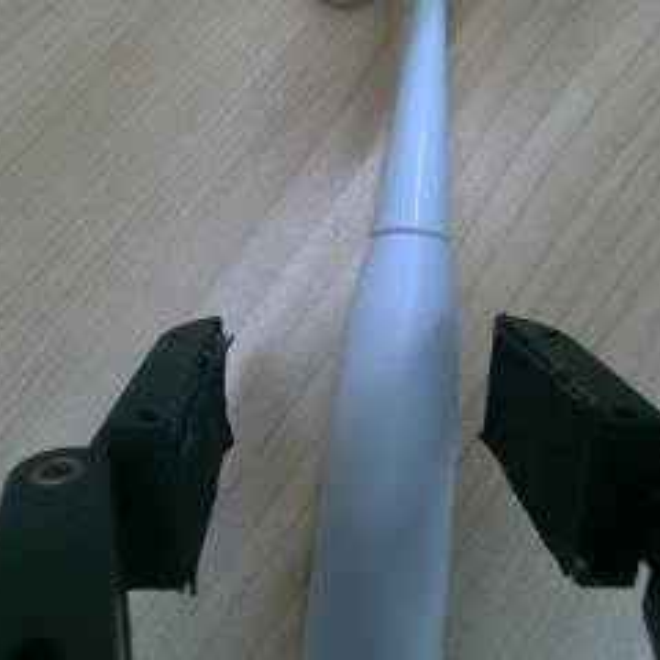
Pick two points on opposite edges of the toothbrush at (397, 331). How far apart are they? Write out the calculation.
Real size ≈ 2.2 cm
Endpoints: (347, 327), (457, 337)
Size in the image = √((457 - 347)² + (337 - 327)²) = 110 px
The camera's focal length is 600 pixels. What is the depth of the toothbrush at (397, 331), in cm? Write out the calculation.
Depth = focal length × real size / size in the image = 600 × 2.2 / 110 = 12.0 cm
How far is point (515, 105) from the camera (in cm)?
13.6
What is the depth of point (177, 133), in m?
0.138
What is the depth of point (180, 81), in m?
0.140
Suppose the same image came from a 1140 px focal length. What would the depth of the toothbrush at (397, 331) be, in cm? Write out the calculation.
Depth = focal length × real size / size in the image = 1140 × 2.2 / 110 = 22.8 cm
